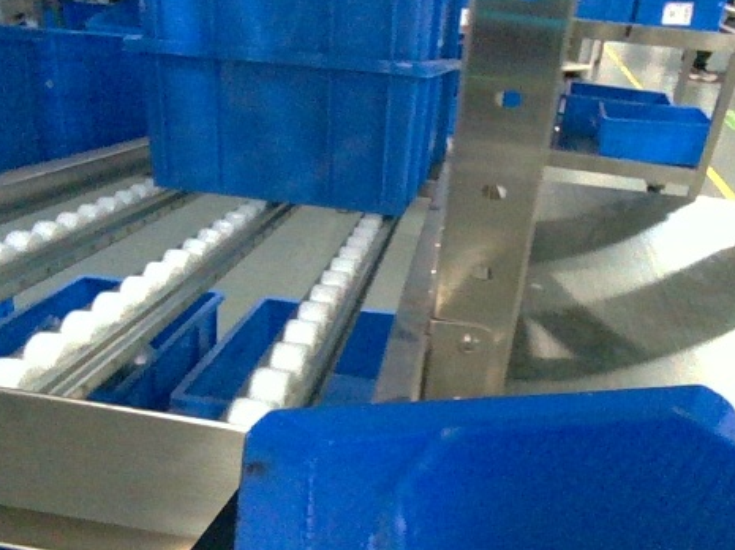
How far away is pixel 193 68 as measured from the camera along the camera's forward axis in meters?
0.736

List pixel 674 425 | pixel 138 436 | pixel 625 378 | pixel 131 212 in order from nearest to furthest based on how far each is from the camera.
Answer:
pixel 674 425
pixel 138 436
pixel 625 378
pixel 131 212

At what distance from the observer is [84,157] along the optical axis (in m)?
0.809

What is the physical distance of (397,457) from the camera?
0.254 ft

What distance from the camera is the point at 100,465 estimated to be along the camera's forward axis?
308mm

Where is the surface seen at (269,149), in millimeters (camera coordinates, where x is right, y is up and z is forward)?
(-110, 142, 741)

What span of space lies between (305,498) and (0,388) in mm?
288

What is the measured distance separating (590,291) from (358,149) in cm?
29.8

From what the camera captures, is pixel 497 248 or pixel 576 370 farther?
pixel 576 370

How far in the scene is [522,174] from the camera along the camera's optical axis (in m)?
0.332

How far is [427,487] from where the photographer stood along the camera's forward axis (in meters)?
0.075

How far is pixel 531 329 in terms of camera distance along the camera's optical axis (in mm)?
615

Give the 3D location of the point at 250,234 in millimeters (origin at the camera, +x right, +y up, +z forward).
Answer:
(-126, 43, 702)

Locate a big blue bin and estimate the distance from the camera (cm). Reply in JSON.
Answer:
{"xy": [293, 78], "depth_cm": 71.0}

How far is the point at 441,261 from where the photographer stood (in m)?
0.360

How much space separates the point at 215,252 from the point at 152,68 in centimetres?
26.1

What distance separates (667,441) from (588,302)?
62.6 centimetres

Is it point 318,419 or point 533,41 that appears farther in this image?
point 533,41
